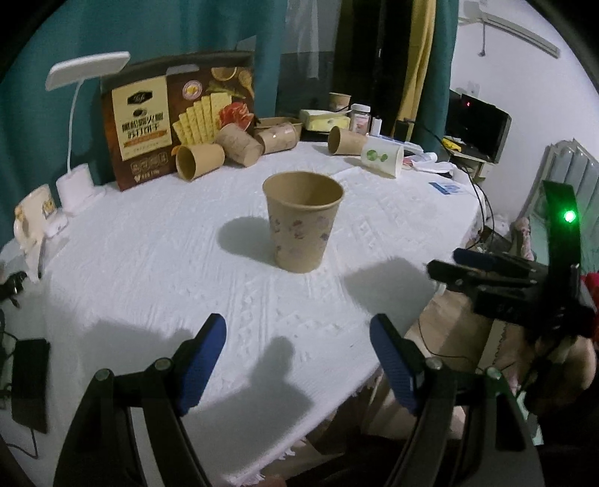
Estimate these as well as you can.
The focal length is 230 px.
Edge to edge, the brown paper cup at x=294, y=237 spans 5.9 cm.
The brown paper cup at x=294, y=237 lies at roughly 20.2 cm from the camera.
